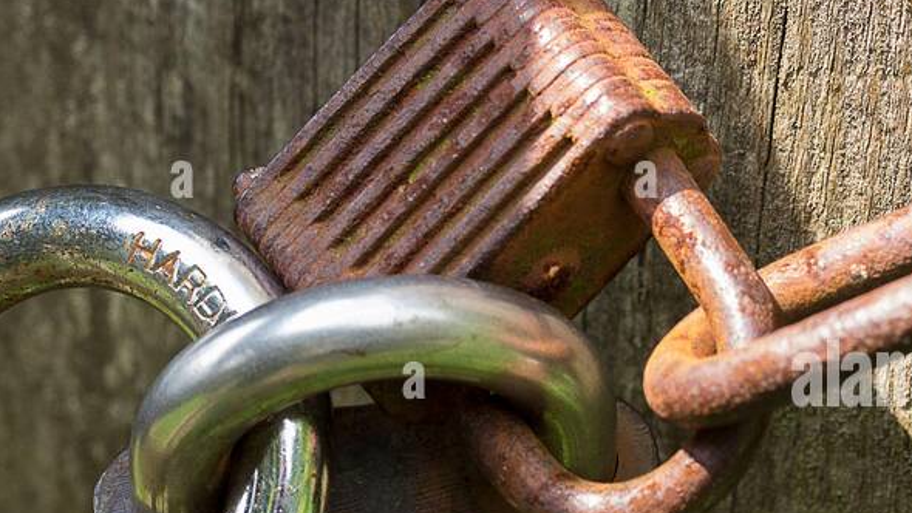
How far away does the rusted metal link at (881, 309) sit from the point where this was shot? Use a full sentence.
The rusted metal link at (881, 309) lies at roughly 19.9 cm from the camera.
How far do you reckon the ribbed metal top of padlock at (479, 141) is from the rusted metal link at (881, 309)? Use a full sentence.
Going straight from the ribbed metal top of padlock at (479, 141) to the rusted metal link at (881, 309) covers 4.0 cm.
Please tell me the depth of the padlock shackle at (255, 506) as seen from the camera. Use a full sentence.
The scene depth at the padlock shackle at (255, 506) is 22.2 cm.
What's the distance from my viewpoint to the ribbed metal top of padlock? Use a full sentence.
Seen from the camera, the ribbed metal top of padlock lies at a depth of 22.4 cm.
What is the depth value of the surface at (716, 59)? Use a full sentence.
Measured from the camera, the surface at (716, 59) is 23.9 cm away.
Can you measure the surface at (512, 50) to the padlock shackle at (255, 506)? Use a full sentence.
In the real scene, the surface at (512, 50) and the padlock shackle at (255, 506) are separated by 4.3 cm, point to point.
